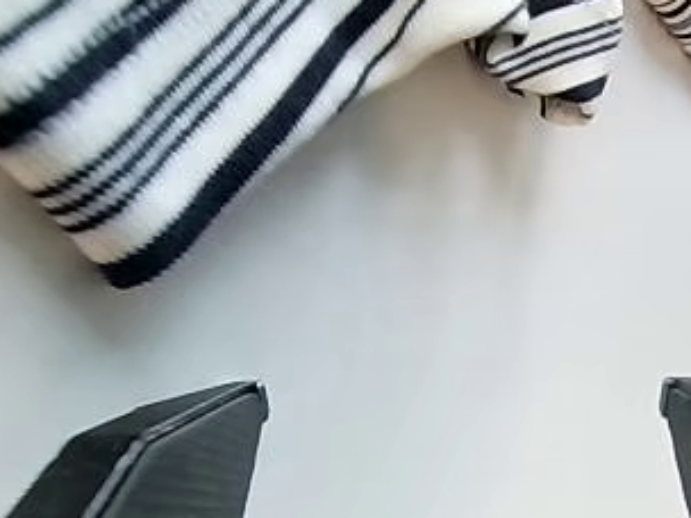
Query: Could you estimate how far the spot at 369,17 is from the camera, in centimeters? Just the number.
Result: 10.2
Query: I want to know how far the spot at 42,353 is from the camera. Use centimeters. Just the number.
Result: 9.0
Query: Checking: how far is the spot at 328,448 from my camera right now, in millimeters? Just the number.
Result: 121
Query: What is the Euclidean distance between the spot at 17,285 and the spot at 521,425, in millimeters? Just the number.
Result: 117
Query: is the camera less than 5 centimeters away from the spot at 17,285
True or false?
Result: False.
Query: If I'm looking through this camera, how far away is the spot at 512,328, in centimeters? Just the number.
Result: 16.0
